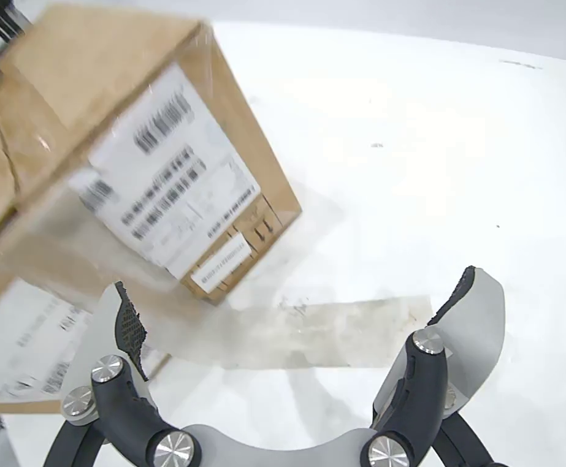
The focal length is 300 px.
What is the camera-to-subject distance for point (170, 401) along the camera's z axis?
8.98 inches

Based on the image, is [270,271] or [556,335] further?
[270,271]

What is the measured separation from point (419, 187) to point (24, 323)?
278mm

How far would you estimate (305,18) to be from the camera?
175.7 centimetres

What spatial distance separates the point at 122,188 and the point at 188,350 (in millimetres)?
151

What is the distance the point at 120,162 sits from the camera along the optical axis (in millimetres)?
147

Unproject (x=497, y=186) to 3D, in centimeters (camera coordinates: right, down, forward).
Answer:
(16.3, -3.7, 21.6)

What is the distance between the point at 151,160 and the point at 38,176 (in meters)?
0.049

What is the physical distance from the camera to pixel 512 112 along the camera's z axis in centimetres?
23.9

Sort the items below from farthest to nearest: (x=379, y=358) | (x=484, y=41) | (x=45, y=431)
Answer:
(x=484, y=41) > (x=45, y=431) > (x=379, y=358)

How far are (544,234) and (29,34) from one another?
0.494 m

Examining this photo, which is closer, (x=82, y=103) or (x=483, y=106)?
(x=82, y=103)

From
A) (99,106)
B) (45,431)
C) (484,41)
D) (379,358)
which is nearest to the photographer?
(99,106)

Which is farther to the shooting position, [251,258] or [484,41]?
[484,41]

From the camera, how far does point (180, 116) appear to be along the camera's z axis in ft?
0.506

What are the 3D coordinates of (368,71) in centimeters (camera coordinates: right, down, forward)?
(9.1, -17.7, 32.2)

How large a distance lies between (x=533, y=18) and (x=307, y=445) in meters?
1.811

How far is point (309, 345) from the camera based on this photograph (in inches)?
8.28

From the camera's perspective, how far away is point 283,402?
0.199 meters

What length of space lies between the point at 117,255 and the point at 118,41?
0.124 meters

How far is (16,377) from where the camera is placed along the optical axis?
0.544 feet

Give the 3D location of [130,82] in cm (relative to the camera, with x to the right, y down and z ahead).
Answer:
(-7.2, -7.1, 14.1)

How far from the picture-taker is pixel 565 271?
0.175m
